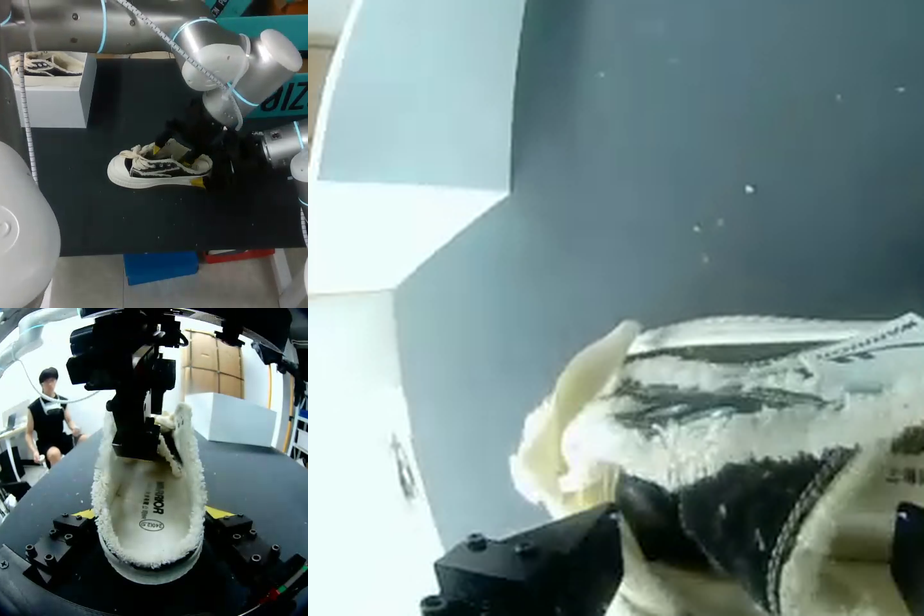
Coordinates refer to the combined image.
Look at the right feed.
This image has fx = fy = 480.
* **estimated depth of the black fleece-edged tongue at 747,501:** 10.3 centimetres
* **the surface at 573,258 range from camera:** 27.0 centimetres
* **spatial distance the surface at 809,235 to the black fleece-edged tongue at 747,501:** 9.9 centimetres
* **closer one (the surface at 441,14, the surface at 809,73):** The surface at 809,73
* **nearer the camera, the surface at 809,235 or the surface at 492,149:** The surface at 809,235
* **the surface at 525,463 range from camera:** 14.5 centimetres
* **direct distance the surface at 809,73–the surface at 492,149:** 23.2 centimetres
